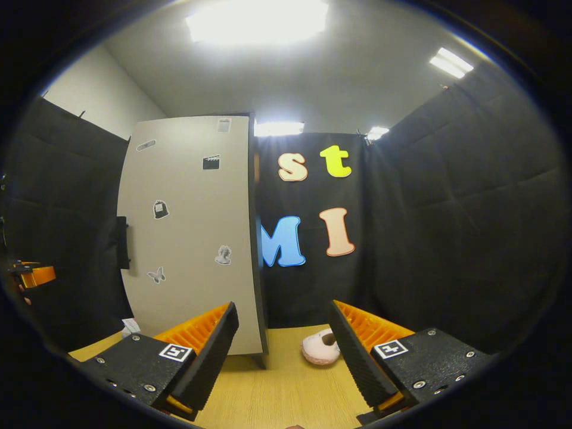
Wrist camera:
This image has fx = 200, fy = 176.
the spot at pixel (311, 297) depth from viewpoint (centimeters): 90.4
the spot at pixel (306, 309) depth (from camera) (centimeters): 88.4
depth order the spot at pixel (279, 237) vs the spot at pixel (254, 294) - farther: spot at pixel (279, 237)
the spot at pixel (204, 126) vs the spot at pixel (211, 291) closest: spot at pixel (211, 291)
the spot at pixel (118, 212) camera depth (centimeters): 29.0
